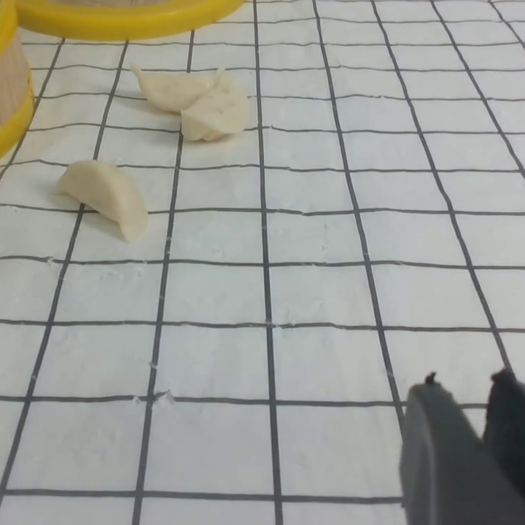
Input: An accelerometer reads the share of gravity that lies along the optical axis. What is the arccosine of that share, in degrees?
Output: 48 degrees
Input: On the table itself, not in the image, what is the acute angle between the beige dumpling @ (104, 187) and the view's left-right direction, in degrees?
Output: 38 degrees
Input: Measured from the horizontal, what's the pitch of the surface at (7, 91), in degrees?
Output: 89 degrees
